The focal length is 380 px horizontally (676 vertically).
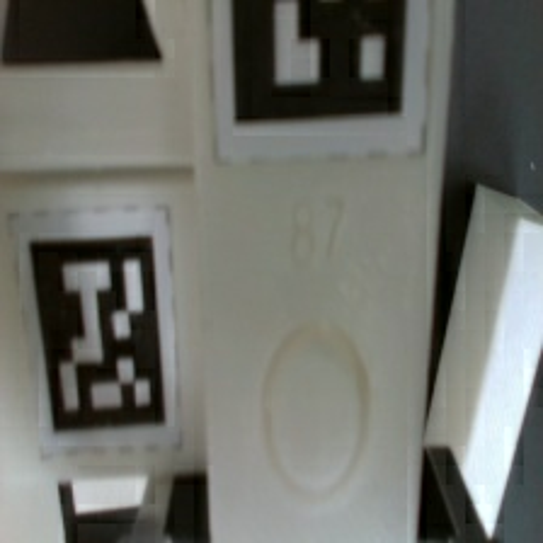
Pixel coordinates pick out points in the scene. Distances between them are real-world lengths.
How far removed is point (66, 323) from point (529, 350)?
16.0 cm

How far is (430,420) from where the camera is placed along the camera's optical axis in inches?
7.35

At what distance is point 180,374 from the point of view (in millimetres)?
69

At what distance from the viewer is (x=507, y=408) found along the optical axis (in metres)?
0.155

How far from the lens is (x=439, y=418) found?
179mm

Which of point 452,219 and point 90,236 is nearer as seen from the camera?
point 90,236

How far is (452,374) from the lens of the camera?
0.568 feet

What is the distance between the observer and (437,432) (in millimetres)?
180

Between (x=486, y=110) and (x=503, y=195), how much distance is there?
2.3 cm

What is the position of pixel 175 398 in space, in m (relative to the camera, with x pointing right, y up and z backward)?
(-0.018, -0.014, -0.070)

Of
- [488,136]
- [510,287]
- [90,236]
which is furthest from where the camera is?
[488,136]

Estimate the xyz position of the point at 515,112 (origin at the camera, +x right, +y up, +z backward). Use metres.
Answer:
(0.102, 0.037, -0.164)

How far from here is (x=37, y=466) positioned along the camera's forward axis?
0.231 ft

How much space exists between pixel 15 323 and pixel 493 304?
15.4 cm

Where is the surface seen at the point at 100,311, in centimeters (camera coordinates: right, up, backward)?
(-3.0, -0.4, -6.6)

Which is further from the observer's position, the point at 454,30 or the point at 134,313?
the point at 454,30

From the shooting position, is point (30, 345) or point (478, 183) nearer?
point (30, 345)

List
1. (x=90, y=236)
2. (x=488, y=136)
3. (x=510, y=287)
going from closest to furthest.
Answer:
1. (x=90, y=236)
2. (x=510, y=287)
3. (x=488, y=136)

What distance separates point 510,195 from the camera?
17.1cm

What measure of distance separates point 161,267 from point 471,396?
139 millimetres

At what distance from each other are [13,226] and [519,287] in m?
0.158

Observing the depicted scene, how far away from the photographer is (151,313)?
0.219 feet

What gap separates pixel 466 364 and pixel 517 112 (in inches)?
2.53
